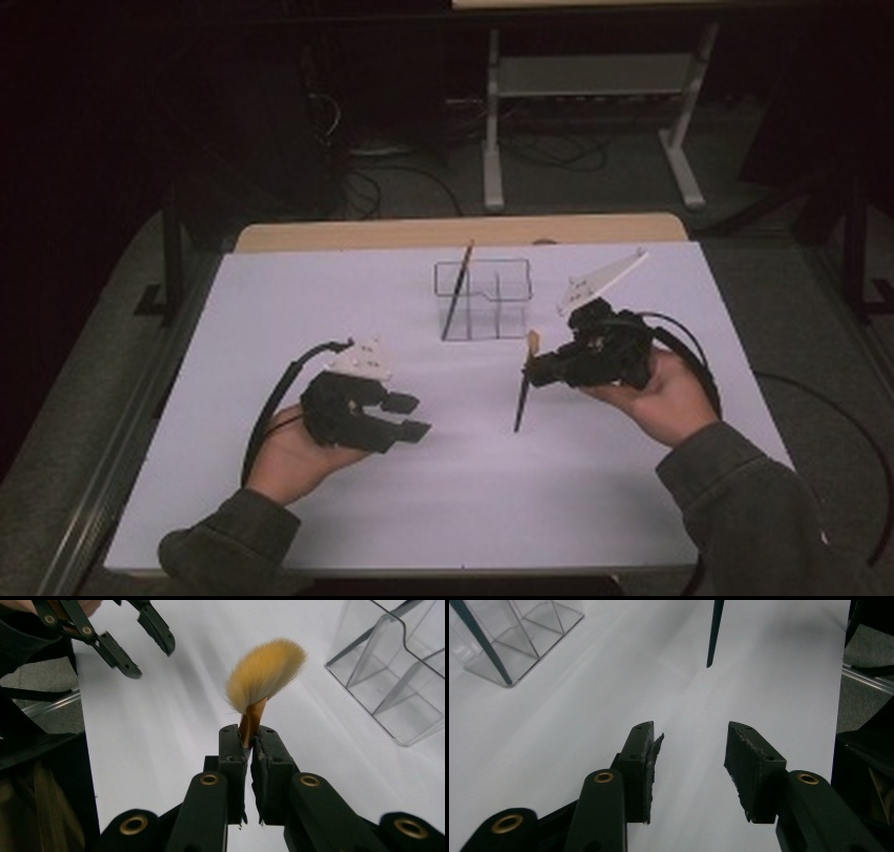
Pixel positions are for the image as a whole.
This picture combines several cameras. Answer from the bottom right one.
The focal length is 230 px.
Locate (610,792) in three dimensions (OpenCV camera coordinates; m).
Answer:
(-0.017, 0.019, 0.064)

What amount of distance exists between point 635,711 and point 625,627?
0.12 meters

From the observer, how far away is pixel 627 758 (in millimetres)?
76

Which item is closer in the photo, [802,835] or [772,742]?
[802,835]

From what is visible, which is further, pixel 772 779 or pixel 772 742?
pixel 772 742

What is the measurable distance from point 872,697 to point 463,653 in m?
1.56

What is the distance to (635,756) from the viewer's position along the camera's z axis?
78 mm

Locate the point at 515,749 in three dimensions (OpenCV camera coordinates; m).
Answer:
(-0.130, 0.020, 0.189)

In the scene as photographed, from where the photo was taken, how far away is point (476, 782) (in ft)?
0.57

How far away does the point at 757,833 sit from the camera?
17.8cm

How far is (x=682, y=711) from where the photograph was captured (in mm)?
224

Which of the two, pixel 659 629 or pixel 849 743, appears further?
pixel 849 743

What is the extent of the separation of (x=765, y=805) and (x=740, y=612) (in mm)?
301

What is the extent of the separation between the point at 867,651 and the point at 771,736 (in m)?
1.60

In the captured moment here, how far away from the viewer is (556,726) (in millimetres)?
202

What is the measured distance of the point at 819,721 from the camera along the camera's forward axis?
0.774ft

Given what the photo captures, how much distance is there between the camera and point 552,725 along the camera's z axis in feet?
0.67
